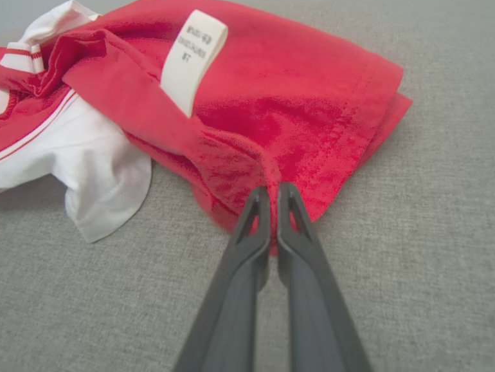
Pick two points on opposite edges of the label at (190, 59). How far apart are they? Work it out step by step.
Physical span ≈ 3.1 cm
Edge pixels: (172, 100), (210, 17)
Span in the image = √((210 - 172)² + (100 - 17)²) = 91 px
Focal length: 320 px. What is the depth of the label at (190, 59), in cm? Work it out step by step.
Distance = focal length · physical span / span in the image = 320 · 3.1 / 91 = 10.9 cm
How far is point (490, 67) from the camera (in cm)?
18.2
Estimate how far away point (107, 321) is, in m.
0.127
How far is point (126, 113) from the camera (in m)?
0.144
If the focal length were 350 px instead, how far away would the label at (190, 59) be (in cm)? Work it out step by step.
Distance = focal length · physical span / span in the image = 350 · 3.1 / 91 = 11.9 cm
